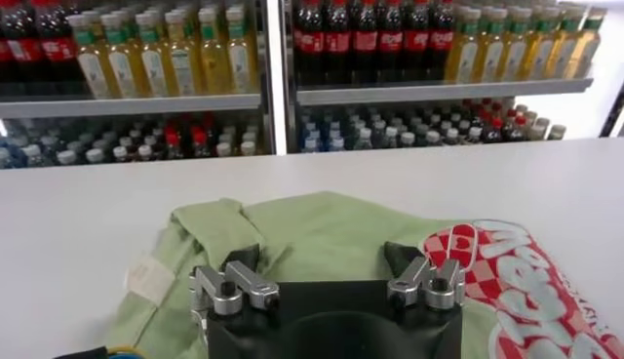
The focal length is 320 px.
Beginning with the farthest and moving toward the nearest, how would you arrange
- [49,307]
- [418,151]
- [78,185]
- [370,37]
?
1. [370,37]
2. [418,151]
3. [78,185]
4. [49,307]

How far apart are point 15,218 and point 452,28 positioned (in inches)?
37.89

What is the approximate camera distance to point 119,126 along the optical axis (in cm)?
106.8

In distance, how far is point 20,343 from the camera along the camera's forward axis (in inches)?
7.26

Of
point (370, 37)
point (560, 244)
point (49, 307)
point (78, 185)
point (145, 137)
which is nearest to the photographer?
point (49, 307)

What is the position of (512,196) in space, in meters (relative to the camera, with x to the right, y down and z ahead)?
(0.190, 0.013, 0.311)

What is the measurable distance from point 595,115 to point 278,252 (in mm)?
2003

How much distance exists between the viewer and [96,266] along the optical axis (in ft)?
0.766

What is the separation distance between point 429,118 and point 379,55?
1.143 ft

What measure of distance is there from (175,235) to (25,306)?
3.83 inches

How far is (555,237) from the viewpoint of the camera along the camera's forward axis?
261mm

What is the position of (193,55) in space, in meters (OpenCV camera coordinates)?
(-0.311, -0.326, 0.818)

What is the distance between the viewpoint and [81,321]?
0.197 metres

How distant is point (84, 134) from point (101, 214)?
3.001 feet

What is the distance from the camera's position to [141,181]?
332 millimetres

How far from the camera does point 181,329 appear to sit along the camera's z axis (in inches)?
7.64

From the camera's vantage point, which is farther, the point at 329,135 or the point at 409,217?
the point at 329,135

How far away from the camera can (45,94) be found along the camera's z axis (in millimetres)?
820

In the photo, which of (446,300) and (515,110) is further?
(515,110)

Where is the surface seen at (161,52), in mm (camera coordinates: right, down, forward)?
(-387, -328, 803)

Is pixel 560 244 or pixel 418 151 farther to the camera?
pixel 418 151

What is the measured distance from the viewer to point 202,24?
789mm

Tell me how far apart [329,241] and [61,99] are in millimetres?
908
